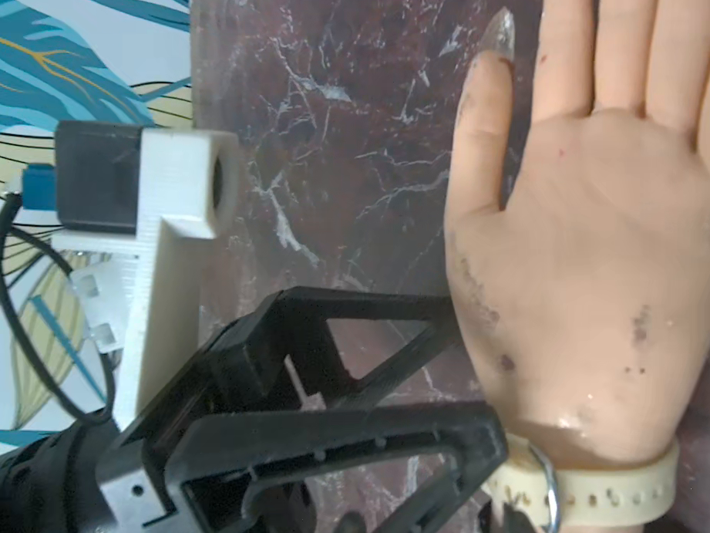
Q1. How much distance separates the camera from point 640,245?
A1. 12.5cm

Q2. Depth to point 164,187, please.
A2. 16.3cm

Q3. For this image, determine the depth of point 274,156.
A3. 39.6cm

